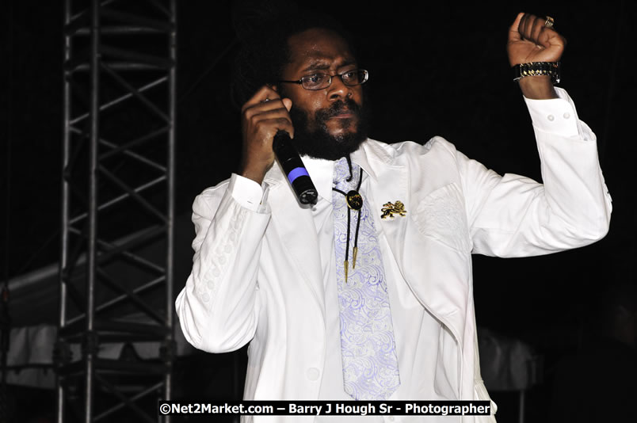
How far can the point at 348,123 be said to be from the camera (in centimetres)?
496

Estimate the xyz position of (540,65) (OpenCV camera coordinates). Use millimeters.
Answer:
(546, -359, 4187)

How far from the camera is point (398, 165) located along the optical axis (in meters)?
4.81

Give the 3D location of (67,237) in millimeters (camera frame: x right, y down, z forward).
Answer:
(-1444, 148, 9812)

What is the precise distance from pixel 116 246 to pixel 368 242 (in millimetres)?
5177

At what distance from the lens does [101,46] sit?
919 cm

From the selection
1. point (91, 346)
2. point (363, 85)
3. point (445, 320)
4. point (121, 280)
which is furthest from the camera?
point (121, 280)

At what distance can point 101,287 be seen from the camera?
1189 cm

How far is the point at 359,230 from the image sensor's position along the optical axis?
4652mm

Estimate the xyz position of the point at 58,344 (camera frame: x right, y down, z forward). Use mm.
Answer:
(-1478, 753, 9672)

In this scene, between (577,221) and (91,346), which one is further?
(91,346)

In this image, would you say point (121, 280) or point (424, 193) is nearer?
point (424, 193)

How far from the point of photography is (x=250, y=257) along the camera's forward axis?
419cm

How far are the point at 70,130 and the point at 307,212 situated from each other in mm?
5548

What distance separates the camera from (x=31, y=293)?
11.8 m

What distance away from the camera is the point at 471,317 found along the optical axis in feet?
13.8

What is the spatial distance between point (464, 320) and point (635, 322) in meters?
4.10

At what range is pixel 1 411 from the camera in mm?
11187

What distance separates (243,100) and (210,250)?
6.81ft

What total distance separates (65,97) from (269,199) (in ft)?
17.5

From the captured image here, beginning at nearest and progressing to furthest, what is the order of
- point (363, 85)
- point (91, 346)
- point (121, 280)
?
point (363, 85)
point (91, 346)
point (121, 280)

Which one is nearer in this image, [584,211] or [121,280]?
[584,211]

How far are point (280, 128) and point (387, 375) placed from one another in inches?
26.4
